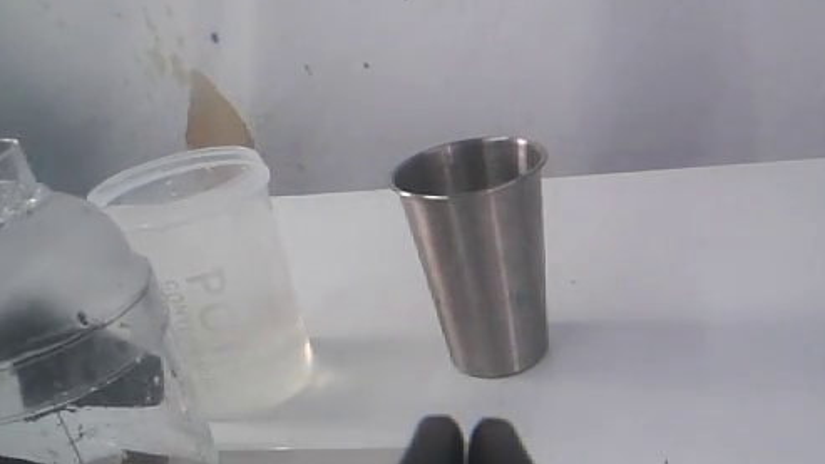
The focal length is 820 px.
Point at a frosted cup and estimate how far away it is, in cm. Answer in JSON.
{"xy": [193, 211], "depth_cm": 44.7}
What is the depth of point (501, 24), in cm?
82.4
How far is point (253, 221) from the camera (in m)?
0.475
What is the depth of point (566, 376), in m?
0.484
